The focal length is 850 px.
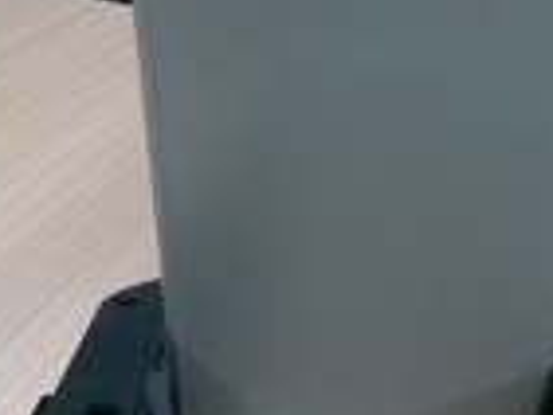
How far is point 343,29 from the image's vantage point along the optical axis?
0.218 feet

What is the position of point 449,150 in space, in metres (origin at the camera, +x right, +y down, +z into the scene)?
(0.014, -0.005, 0.071)

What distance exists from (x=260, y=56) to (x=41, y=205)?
370 mm

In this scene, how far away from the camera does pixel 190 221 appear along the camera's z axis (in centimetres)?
7.9

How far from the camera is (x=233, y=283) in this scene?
82 millimetres

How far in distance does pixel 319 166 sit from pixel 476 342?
0.025 metres

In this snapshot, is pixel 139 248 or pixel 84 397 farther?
pixel 139 248

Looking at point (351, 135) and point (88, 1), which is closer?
point (351, 135)

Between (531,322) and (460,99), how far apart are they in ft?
0.082

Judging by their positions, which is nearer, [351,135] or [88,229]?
[351,135]

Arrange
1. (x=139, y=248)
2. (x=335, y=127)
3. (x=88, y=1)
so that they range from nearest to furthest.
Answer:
(x=335, y=127), (x=139, y=248), (x=88, y=1)

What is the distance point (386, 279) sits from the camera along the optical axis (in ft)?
0.260

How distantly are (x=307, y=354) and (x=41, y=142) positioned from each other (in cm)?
41.0

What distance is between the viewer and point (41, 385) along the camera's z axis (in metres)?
0.319

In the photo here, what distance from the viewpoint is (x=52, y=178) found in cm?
44.1

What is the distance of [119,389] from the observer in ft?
0.256

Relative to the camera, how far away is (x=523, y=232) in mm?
75

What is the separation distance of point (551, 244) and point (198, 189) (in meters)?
0.032

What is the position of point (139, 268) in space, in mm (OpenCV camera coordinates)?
(-61, 28, 380)

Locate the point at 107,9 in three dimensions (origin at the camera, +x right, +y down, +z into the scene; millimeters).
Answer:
(-121, -140, 630)

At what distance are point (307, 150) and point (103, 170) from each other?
38.6 centimetres

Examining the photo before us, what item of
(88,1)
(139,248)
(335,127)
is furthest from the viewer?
(88,1)

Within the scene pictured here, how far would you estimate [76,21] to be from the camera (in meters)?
0.611
